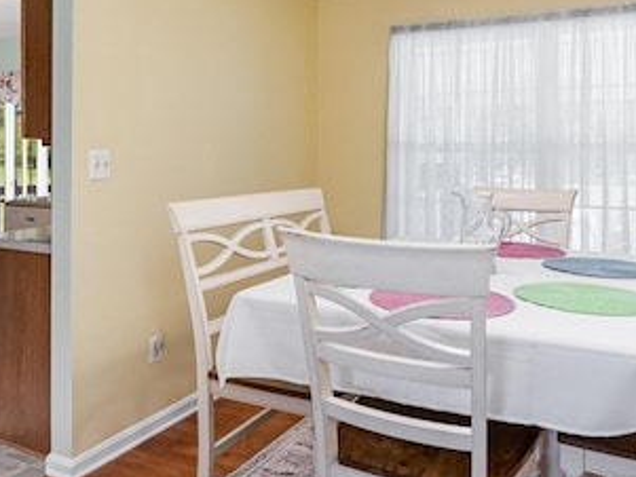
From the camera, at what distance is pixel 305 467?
250 centimetres

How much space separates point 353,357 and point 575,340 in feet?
1.53

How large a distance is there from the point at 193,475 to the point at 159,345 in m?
0.61

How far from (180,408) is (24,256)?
1004mm

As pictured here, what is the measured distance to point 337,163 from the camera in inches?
157

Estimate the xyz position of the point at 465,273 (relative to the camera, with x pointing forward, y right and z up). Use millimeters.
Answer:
(1156, 269, -59)

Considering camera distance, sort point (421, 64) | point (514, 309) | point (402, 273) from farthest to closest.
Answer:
point (421, 64) > point (514, 309) > point (402, 273)

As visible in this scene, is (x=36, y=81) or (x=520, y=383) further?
(x=36, y=81)

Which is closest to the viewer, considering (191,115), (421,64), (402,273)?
(402,273)

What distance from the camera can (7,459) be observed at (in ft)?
8.44

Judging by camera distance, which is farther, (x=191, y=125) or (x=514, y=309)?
(x=191, y=125)

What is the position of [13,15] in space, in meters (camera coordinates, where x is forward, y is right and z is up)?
(4.73, -2.42, 1.77)

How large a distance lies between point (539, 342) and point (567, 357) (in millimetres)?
59

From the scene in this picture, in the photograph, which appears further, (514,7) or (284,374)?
(514,7)

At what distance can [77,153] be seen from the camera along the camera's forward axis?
230 centimetres

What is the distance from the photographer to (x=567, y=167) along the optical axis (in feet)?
10.7

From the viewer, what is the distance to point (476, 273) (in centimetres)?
115

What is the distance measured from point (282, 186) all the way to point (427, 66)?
1.11 metres

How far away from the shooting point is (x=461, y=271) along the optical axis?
1.16 meters

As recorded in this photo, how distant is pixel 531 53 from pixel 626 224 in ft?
3.32

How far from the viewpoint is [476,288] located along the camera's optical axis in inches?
45.9

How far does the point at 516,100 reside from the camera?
3.36 metres

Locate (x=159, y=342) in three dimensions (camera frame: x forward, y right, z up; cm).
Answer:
(282, -71, -45)
